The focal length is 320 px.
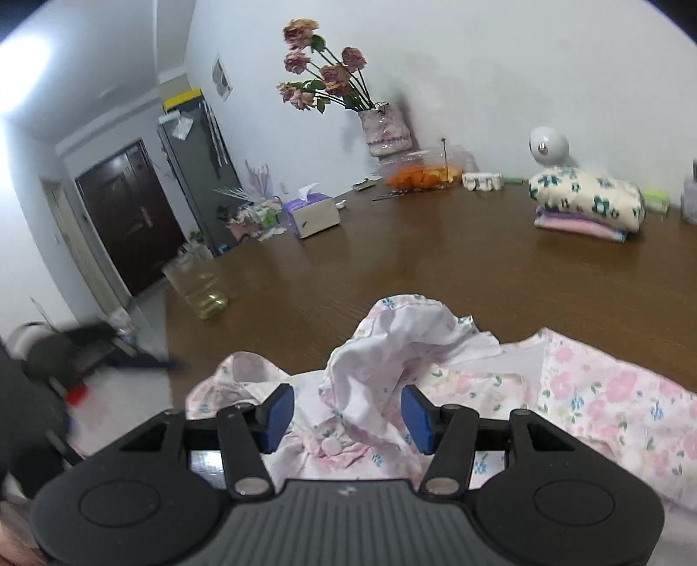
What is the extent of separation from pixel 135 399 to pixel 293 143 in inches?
68.79

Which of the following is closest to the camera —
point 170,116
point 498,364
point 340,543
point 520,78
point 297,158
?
point 340,543

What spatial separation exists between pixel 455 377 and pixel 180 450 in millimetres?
194

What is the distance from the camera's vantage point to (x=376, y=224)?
1.931 ft

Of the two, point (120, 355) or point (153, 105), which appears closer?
point (120, 355)

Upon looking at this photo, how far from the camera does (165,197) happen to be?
11.247ft

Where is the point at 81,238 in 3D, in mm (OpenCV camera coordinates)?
(-3036, -895, 2778)

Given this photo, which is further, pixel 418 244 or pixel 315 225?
pixel 315 225

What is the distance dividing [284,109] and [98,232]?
10.878 ft

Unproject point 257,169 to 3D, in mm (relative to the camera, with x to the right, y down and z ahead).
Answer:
(-591, -1003, 2017)

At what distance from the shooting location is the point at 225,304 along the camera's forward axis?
0.498m

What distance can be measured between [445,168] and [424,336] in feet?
1.919

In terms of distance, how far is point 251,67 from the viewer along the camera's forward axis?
1.297 meters

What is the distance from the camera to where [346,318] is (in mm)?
359

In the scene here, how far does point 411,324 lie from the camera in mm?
214

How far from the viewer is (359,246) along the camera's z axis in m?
0.519

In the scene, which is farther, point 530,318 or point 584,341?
point 530,318

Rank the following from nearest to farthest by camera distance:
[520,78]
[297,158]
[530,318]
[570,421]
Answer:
[570,421]
[530,318]
[520,78]
[297,158]

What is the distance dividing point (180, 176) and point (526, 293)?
2843 mm

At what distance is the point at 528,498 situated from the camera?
4.8 cm

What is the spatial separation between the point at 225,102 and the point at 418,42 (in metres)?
1.877

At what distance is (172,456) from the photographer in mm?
62

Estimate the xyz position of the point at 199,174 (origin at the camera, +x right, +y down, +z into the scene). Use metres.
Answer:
(-1.239, -1.218, 2.414)
